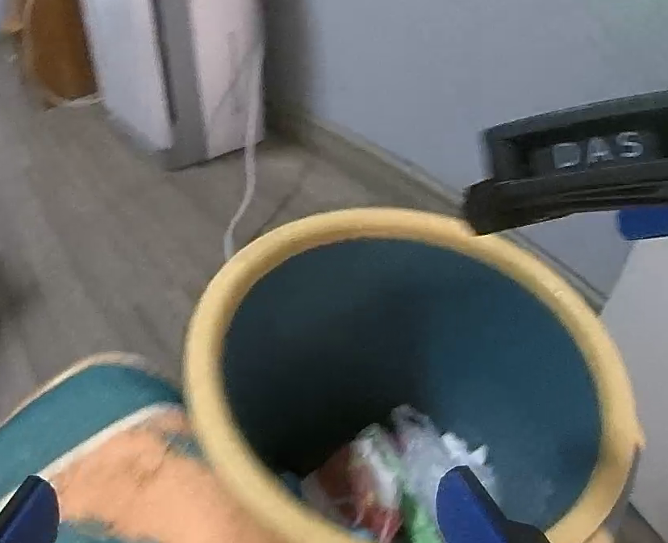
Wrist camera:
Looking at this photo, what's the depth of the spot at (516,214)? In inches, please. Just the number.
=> 6.0
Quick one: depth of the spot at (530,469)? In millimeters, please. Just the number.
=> 327
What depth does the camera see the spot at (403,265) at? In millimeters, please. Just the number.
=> 367
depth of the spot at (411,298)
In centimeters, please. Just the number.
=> 38.3
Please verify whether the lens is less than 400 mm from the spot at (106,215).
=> Nope
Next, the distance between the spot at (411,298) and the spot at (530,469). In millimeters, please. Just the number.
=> 160
